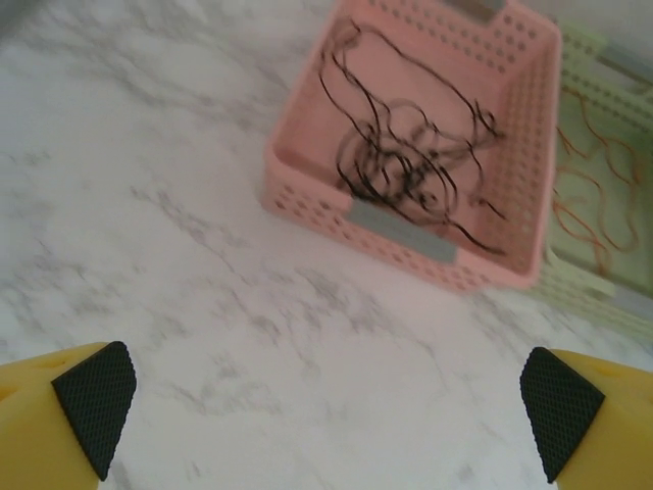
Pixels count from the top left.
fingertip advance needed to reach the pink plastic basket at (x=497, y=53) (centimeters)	40.4
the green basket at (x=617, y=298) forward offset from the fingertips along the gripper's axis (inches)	7.0
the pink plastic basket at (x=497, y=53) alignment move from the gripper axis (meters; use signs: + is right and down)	+0.176, -0.044
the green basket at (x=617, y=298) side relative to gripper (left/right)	right
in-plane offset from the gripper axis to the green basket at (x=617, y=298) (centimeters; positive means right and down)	+21.8, +10.9
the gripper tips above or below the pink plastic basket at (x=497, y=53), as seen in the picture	below
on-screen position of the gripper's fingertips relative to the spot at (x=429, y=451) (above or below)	above
